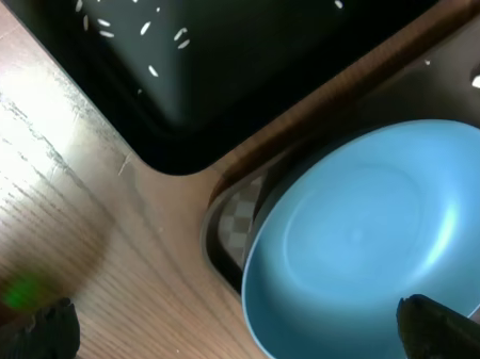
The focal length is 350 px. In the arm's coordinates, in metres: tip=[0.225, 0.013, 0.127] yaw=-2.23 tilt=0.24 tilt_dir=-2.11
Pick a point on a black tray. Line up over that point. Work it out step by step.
Black tray: pixel (280, 44)
Spot straight below the gripper: (190, 181)
Error right in the image ≈ 0.058 m
Error up in the image ≈ 0.067 m
Image right, in the arm's axes = (cos(yaw), sin(yaw)) = (cos(-2.23), sin(-2.23)) = (-0.612, -0.790)
Image up, in the arm's axes = (-sin(yaw), cos(yaw)) = (0.790, -0.612)
Move = error right * image right + error up * image up = 0.058 * (-0.612, -0.790) + 0.067 * (0.790, -0.612) = (0.017, -0.087) m
New position = tip + move = (0.225, 0.013) + (0.017, -0.087) = (0.242, -0.074) m
Distance to move = sqrt(0.017^2 + (-0.087)^2) = 0.089 m
Lined up already (within 0.02 m)? 0.089 >= 0.02, so no
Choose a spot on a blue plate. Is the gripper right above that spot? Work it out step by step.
Blue plate: pixel (390, 225)
Spot straight below the gripper: (190, 181)
Error right in the image ≈ 0.158 m
Error up in the image ≈ -0.064 m
Image right, in the arm's axes = (cos(yaw), sin(yaw)) = (cos(-2.23), sin(-2.23)) = (-0.612, -0.790)
Image up, in the arm's axes = (-sin(yaw), cos(yaw)) = (0.790, -0.612)
Move = error right * image right + error up * image up = 0.158 * (-0.612, -0.790) + (-0.064) * (0.790, -0.612) = (-0.147, -0.086) m
New position = tip + move = (0.225, 0.013) + (-0.147, -0.086) = (0.078, -0.073) m
Distance to move = sqrt((-0.147)^2 + (-0.086)^2) = 0.170 m
Lined up (within 0.02 m)? 0.170 >= 0.02, so no
